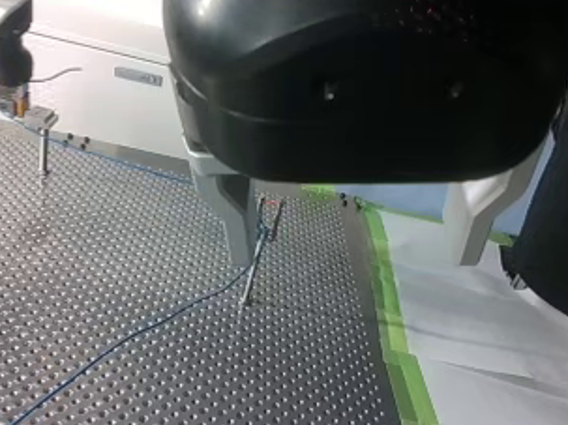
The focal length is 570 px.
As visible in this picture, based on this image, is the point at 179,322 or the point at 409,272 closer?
the point at 179,322

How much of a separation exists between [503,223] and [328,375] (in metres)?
0.741

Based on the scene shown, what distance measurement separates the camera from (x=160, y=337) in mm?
693

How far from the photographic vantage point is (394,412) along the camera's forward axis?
676mm

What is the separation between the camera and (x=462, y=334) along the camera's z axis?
860mm

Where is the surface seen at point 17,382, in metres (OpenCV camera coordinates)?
(-0.272, 0.175, 0.591)

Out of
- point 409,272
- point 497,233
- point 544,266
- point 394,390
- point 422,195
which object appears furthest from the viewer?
point 422,195

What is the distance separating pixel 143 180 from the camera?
1.007 m

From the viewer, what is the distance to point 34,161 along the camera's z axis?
3.185 feet

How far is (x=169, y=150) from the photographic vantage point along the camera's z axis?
1.589 m

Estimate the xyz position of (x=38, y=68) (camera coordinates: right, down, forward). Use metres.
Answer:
(-0.614, -0.361, 1.475)

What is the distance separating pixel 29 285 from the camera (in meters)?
0.716

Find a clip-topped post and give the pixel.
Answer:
(254, 259)

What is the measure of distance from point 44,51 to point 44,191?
0.702 metres

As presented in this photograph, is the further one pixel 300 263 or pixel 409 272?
pixel 409 272

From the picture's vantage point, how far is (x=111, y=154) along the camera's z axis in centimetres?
105.8

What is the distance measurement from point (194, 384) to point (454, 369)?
0.364m

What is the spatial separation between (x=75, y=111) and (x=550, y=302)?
122.8cm
